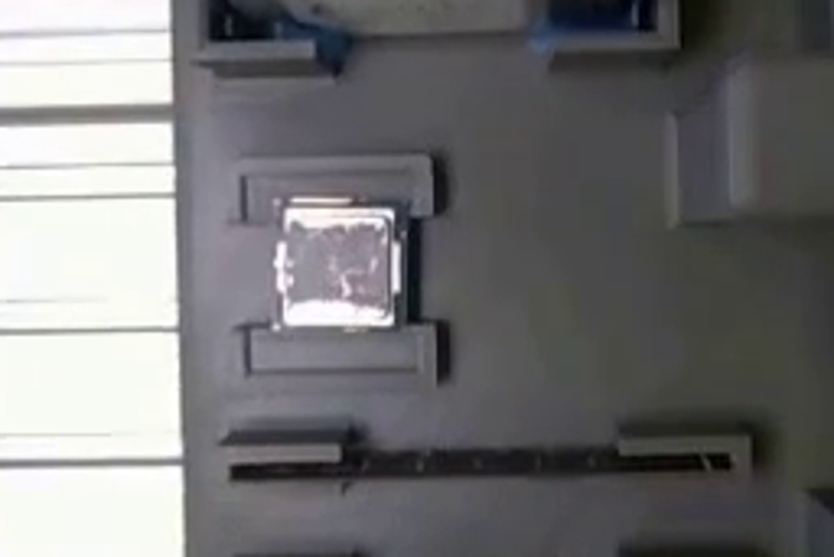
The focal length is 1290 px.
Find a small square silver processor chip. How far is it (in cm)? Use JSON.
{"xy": [340, 249], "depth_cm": 35.3}
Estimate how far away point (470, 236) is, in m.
0.364
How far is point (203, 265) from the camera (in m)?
0.363
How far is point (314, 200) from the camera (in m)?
0.355
